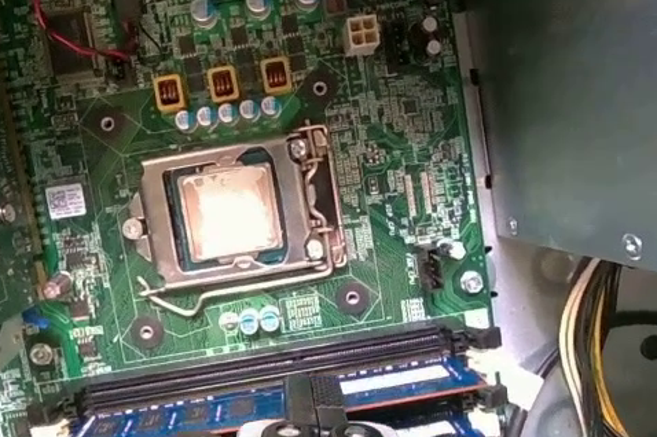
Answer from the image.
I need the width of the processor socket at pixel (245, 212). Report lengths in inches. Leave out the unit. 2.0
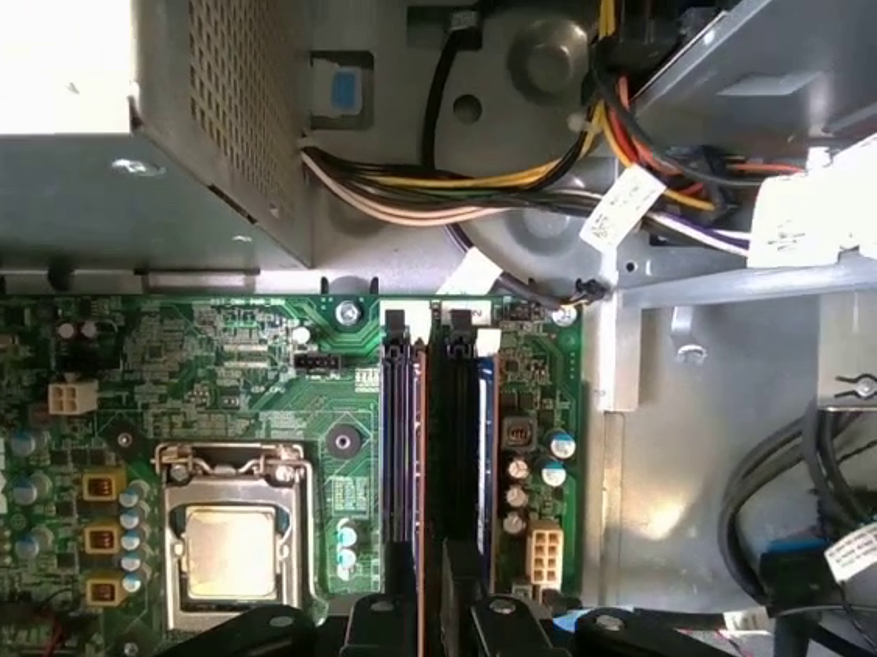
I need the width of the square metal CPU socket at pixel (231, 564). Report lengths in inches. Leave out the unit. 1.2
